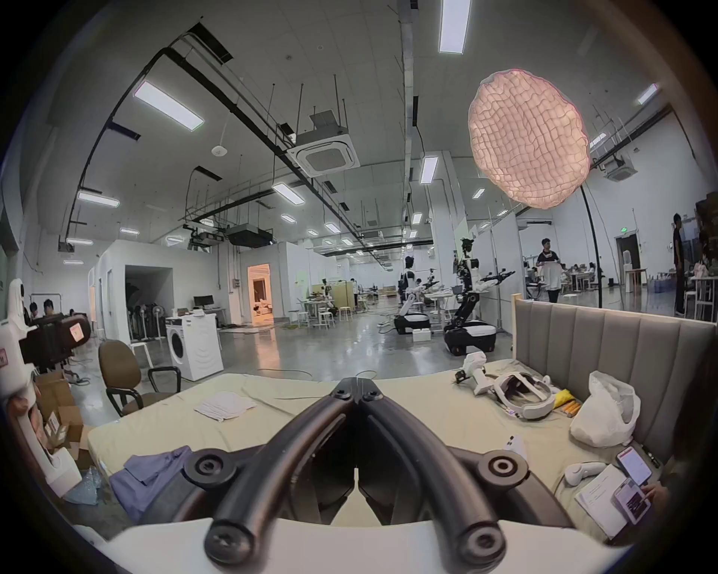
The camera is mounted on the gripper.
Relative to the camera, the headset near (522, 395) sits at a depth of 59 centimeters.
The actual distance between the spot at pixel (419, 296) and the headset near (522, 395) is close to 378 centimeters.
Given the spot at pixel (508, 152) and the spot at pixel (367, 289), the farther one from the lens is the spot at pixel (367, 289).
The spot at pixel (419, 296) sits 432 centimeters from the camera.
